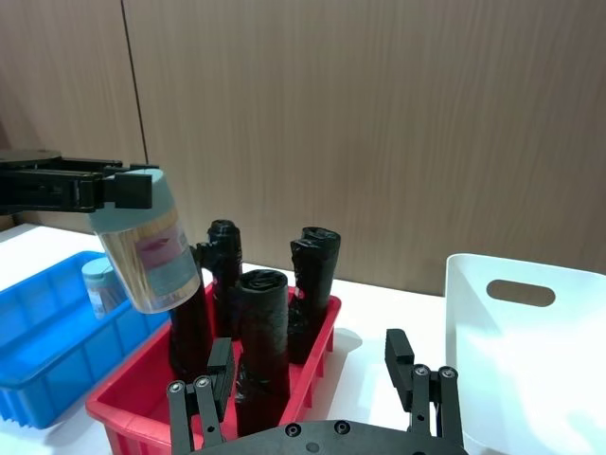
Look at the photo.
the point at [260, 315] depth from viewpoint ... 32.2 cm
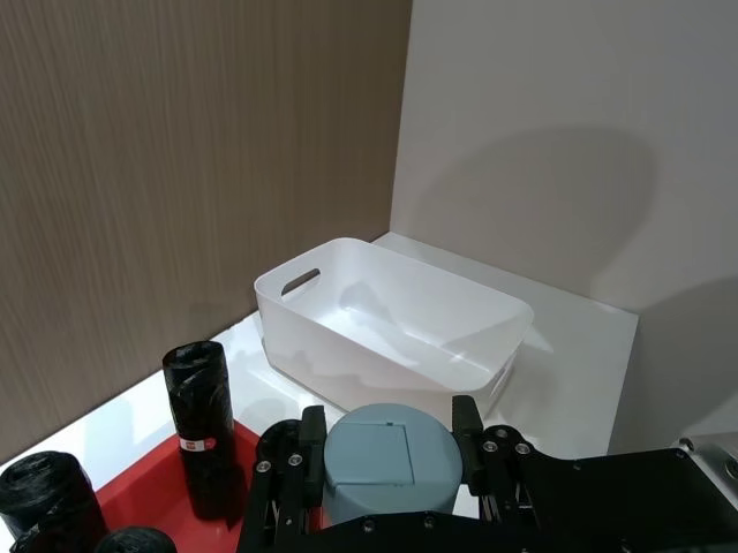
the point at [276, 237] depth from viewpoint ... 67.7 cm
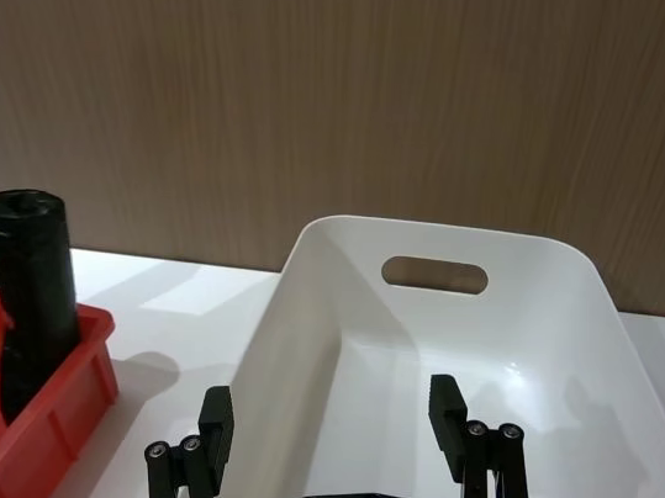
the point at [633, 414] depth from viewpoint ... 24.2 cm
